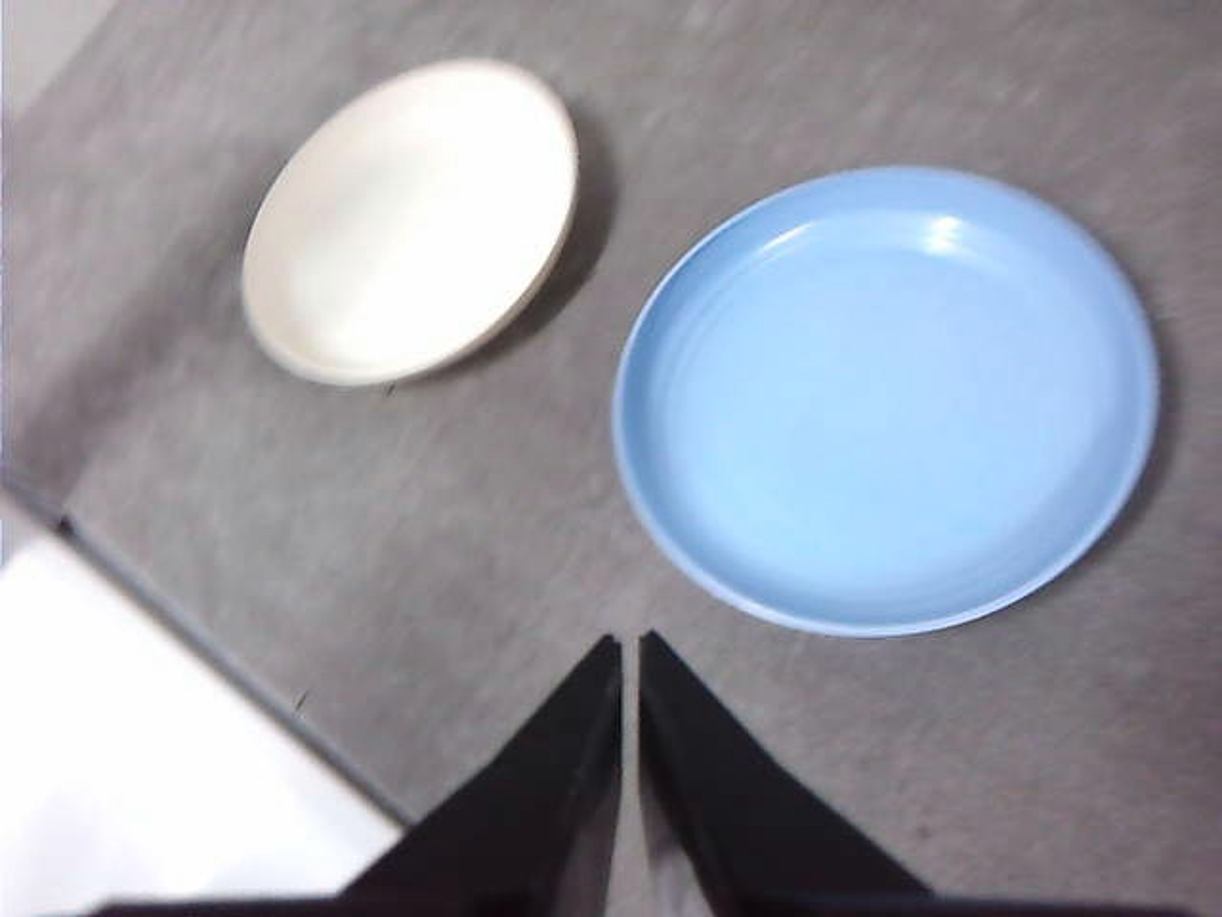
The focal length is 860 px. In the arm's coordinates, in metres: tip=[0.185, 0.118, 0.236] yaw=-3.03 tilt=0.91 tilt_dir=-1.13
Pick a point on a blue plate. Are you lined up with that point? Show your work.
Blue plate: pixel (888, 400)
Going straight down, the gripper lands at: (853, 807)
Error right in the image ≈ 0.032 m
Error up in the image ≈ 0.153 m
Image right, in the arm's axes = (cos(yaw), sin(yaw)) = (cos(-3.03), sin(-3.03)) = (-0.994, -0.111)
Image up, in the arm's axes = (-sin(yaw), cos(yaw)) = (0.111, -0.994)
Move = error right × image right + error up × image up = 0.032 × (-0.994, -0.111) + 0.153 × (0.111, -0.994) = (-0.015, -0.156) m
Goal = tip + move = (0.185, 0.118) + (-0.015, -0.156) = (0.170, -0.038) m
Length of the move = √((-0.015)² + (-0.156)²) = 0.157 m
Lined up (within 0.02 m)? 0.157 ≥ 0.02, so no
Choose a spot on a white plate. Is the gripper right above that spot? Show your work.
White plate: pixel (411, 218)
Going straight down, the gripper lands at: (853, 807)
Error right in the image ≈ -0.206 m
Error up in the image ≈ 0.308 m
Image right, in the arm's axes = (cos(yaw), sin(yaw)) = (cos(-3.03), sin(-3.03)) = (-0.994, -0.111)
Image up, in the arm's axes = (-sin(yaw), cos(yaw)) = (0.111, -0.994)
Move = error right × image right + error up × image up = -0.206 × (-0.994, -0.111) + 0.308 × (0.111, -0.994) = (0.239, -0.283) m
Goal = tip + move = (0.185, 0.118) + (0.239, -0.283) = (0.424, -0.165) m
Length of the move = √(0.239² + (-0.283)²) = 0.370 m
Lined up (within 0.02 m)? 0.370 ≥ 0.02, so no
